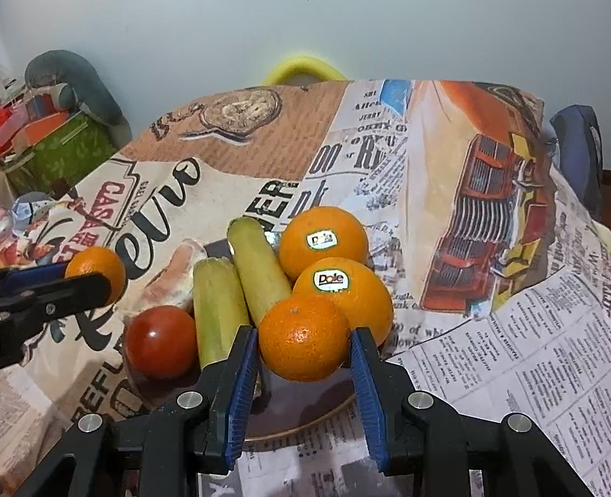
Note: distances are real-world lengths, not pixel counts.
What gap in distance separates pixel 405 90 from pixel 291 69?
2.664ft

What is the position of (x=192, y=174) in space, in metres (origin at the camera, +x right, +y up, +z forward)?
(-0.138, 0.091, 0.390)

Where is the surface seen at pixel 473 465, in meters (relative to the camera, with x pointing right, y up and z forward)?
(0.041, -0.051, 0.060)

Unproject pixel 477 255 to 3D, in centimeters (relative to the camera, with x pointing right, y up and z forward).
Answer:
(13.8, -0.5, 24.4)

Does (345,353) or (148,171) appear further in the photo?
(148,171)

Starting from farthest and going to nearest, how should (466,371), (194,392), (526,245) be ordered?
(526,245) → (466,371) → (194,392)

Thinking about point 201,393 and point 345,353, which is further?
point 345,353

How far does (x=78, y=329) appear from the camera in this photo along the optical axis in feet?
0.84

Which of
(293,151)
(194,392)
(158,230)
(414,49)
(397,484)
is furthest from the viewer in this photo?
(414,49)

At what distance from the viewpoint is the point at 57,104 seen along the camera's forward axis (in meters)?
1.09

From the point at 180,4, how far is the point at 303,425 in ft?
4.60

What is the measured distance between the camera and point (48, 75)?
1.03 metres

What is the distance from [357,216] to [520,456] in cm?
26.9

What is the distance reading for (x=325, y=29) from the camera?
3.281 ft

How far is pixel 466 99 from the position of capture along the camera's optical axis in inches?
15.14

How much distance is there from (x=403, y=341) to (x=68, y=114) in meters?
1.63

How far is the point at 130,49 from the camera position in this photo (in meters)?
1.11

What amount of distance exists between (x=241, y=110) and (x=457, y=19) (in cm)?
92.2

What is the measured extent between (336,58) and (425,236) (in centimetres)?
104.8

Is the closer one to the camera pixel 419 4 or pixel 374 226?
pixel 374 226

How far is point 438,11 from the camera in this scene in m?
0.86

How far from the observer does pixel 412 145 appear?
1.163ft

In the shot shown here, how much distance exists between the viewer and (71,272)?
15.2 centimetres
